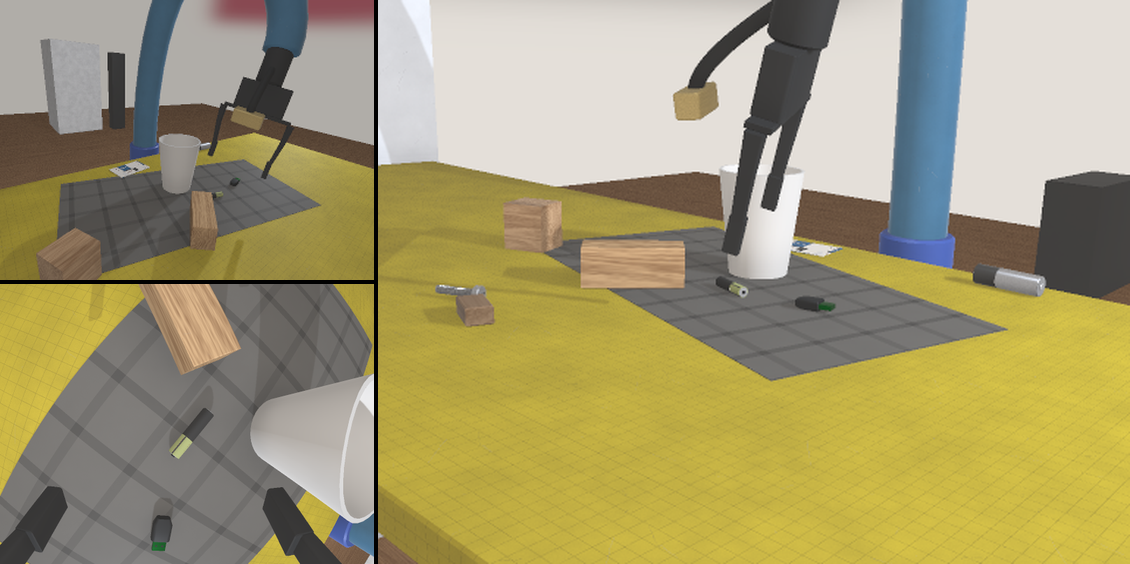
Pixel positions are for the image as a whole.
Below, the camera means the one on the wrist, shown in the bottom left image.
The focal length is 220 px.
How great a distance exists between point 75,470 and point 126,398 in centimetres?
7.2

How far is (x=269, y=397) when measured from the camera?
0.190m

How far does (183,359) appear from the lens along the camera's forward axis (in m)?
0.144

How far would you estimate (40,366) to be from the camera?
0.141 m

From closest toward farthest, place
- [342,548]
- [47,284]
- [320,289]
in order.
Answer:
[47,284] → [320,289] → [342,548]

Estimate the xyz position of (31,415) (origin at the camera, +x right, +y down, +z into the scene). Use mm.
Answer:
(-125, -7, 143)

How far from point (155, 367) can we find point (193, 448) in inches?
2.80

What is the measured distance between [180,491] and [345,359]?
25.3 cm

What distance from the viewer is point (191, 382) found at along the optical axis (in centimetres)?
17.2

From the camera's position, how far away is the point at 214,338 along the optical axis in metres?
0.132

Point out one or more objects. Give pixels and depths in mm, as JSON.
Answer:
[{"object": "plug", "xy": [160, 532], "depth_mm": 166}, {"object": "cup", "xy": [322, 437], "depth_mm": 96}, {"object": "battery", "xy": [191, 432], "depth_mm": 164}, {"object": "block", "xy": [185, 310], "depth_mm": 126}]

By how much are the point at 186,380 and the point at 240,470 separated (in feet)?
0.303

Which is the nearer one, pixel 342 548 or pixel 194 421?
pixel 194 421

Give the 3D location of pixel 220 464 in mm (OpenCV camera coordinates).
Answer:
(29, 35, 184)

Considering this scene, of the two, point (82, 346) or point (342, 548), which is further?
point (342, 548)

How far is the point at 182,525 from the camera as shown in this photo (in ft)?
0.592

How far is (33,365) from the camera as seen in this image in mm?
140

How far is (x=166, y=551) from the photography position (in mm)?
179
